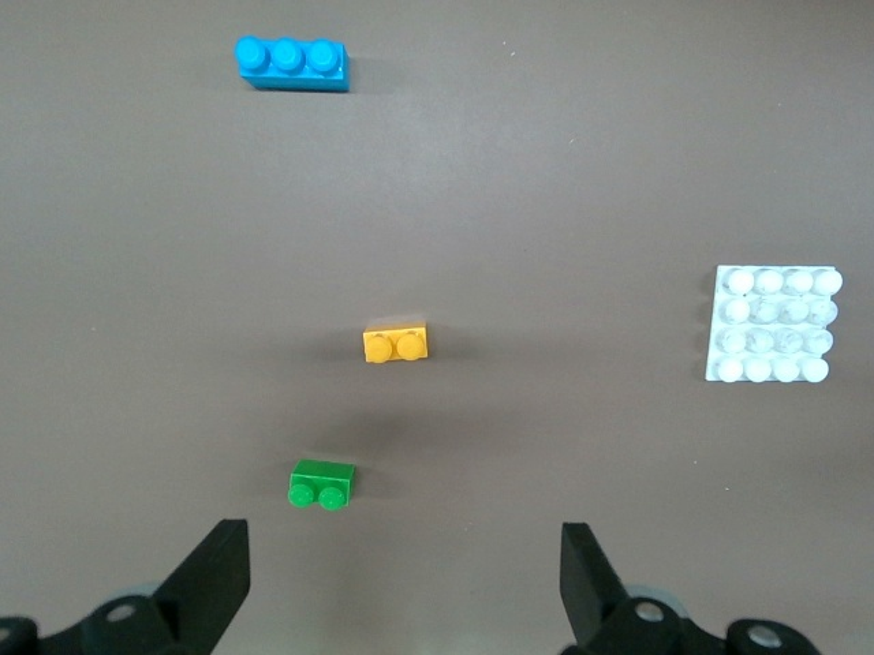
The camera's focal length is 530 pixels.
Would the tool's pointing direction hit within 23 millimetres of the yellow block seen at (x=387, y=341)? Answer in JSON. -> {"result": false}
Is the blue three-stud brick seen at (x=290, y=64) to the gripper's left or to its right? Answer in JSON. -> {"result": "left"}
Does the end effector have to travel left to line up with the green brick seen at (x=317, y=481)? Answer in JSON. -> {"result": true}
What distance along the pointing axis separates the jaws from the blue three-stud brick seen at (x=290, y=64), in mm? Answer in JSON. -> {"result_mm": 326}
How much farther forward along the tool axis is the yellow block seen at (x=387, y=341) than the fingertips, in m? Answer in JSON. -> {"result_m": 0.362}
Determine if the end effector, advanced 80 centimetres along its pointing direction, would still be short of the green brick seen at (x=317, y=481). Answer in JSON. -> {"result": false}
